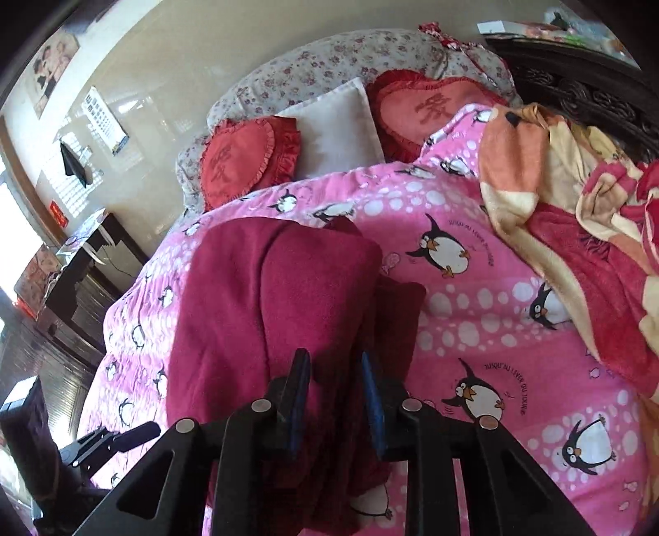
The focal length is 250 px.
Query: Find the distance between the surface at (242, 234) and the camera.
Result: 20.9 centimetres
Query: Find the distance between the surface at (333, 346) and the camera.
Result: 14.0 centimetres
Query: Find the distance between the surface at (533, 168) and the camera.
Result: 20.5 centimetres
